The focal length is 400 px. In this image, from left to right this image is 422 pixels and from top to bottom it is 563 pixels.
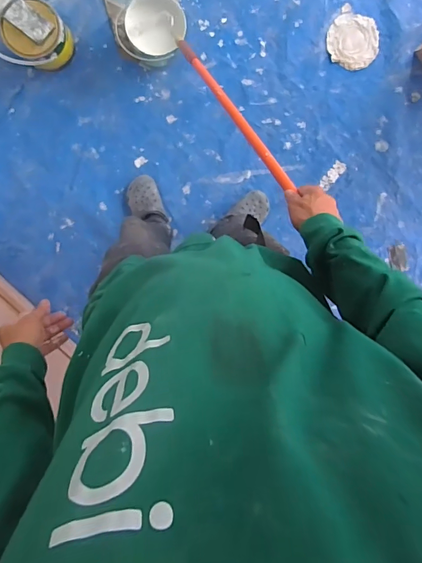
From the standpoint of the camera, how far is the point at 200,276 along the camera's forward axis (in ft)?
1.42

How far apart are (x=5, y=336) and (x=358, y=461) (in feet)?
1.72

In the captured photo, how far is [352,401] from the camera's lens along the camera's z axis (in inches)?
12.07

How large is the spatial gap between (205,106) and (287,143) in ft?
1.00

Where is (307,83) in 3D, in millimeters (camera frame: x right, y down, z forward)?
(329, -679, 1266)

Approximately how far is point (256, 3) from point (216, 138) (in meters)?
0.47

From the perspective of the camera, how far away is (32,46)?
0.98 metres

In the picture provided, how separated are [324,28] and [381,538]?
1427mm

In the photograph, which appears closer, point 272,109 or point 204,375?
point 204,375

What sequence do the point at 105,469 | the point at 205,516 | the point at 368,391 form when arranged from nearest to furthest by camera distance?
1. the point at 205,516
2. the point at 105,469
3. the point at 368,391

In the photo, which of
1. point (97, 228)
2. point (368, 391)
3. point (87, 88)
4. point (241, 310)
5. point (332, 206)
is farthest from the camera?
point (97, 228)

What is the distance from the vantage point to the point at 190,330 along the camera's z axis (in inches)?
14.23

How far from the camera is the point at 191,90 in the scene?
1236 mm

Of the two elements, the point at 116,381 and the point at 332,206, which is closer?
the point at 116,381

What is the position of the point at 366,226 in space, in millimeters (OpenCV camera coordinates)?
(547, -207, 1414)

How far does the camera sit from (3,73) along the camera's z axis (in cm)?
116.6

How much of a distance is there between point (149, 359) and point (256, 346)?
0.287 feet

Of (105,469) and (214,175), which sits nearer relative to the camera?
(105,469)

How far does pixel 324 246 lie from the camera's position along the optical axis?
54.1cm

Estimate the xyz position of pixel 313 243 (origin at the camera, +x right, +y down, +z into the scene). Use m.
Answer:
(0.140, -0.058, 0.554)

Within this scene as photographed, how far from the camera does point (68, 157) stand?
1.26 metres

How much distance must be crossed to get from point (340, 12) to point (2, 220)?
131.9 cm

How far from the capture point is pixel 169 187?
1.35 meters
